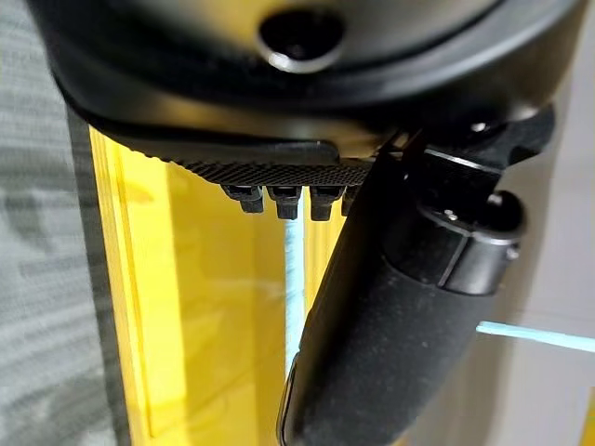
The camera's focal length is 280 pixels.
Would you say point (124, 408) lies more than 130 cm from where the camera is? Reply YES or NO.
NO.
Which of point (30, 307) and point (197, 157) is at the greater distance from the camera?
Point (30, 307).
Determine whether point (323, 122) is positioned at a distance of less than 11 cm from the camera. Reply YES or NO.
YES.
How far is it from point (323, 122) over to point (197, 157)?
About 3.1 cm.
What's the z-distance of point (345, 359) from the camera?
About 7.4 cm.
Depth reading at point (168, 149)?
About 6.3 cm.
What's the camera depth reading for point (298, 96)?
About 5.2 cm.
In the actual world, point (345, 359) is how far from point (168, 149)?
About 6.7 cm.
